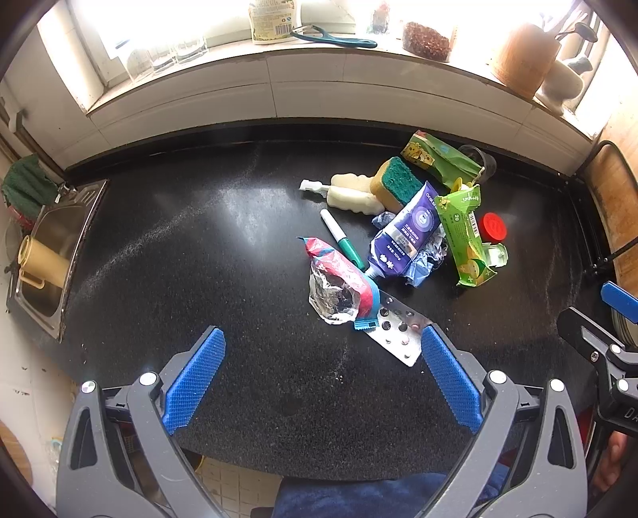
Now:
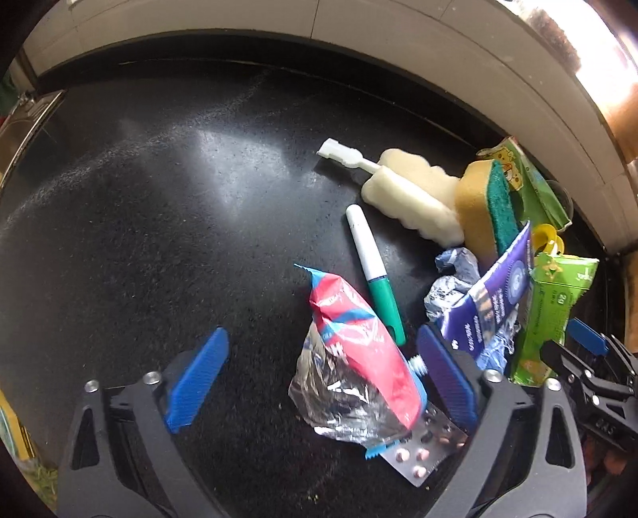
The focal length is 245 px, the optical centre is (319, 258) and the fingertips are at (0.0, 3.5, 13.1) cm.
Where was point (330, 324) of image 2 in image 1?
[316, 258]
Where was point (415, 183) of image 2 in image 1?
[350, 188]
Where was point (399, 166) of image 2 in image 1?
[340, 182]
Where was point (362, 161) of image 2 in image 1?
[322, 186]
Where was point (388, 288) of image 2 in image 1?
[348, 242]
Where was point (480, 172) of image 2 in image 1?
[382, 169]
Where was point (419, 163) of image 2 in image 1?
[351, 177]
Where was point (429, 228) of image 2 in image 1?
[363, 208]
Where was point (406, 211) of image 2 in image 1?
[349, 204]
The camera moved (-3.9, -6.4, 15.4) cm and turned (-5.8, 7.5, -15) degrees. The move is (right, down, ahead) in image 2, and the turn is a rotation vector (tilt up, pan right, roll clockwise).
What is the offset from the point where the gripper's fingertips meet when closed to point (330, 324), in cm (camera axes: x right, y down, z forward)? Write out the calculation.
Match in image 1: (316, 258)
Lens distortion: small
With the camera's turn undone = (316, 258) rotated by (5.8, -7.5, 15) degrees = (287, 228)
Disparity in y = 228 − 324 = -96 px
Pixels from centre = 228 − 258 = -30 px
Depth = (focal length × move down − pixels from centre × move ahead) ÷ disparity = (245 × (-6.4) − (-30) × 15.4) ÷ (-96) = (-1568 − (-462)) ÷ (-96) = -1106 ÷ (-96) = 11.5 cm
Right of the camera = (x − centre x) × depth ÷ focal length = (330 − 319) × 11.5 ÷ 245 = 0.5 cm
Down from the camera = (y − centre y) × depth ÷ focal length = (324 − 258) × 11.5 ÷ 245 = 3.1 cm
Offset = (right, down, depth) − fingertips = (0.5, 3.1, 11.5) − (0.0, 3.5, 13.1) = (0.5, -0.4, -1.6) cm
Would closing now pinch that exact spot? yes
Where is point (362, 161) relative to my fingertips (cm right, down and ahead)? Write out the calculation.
Match in image 1: (322, 186)
Lens distortion: small
With the camera's turn undone = (322, 186) rotated by (5.8, -7.5, 15) degrees = (312, 157)
Disparity in x = 312 − 362 = -50 px
Pixels from centre = 312 − 319 = -7 px
Depth = (focal length × move right − pixels from centre × move ahead) ÷ disparity = (245 × (-3.9) − (-7) × 15.4) ÷ (-50) = (-955.5 − (-107.8)) ÷ (-50) = -847.7 ÷ (-50) = 17.0 cm
Right of the camera ≈ 3.2 cm
Down from the camera ≈ -7.3 cm
Offset = (right, down, depth) − fingertips = (3.2, -7.3, 17.0) − (0.0, 3.5, 13.1) = (3.2, -10.8, 3.9) cm
Would closing now pinch that exact spot? no
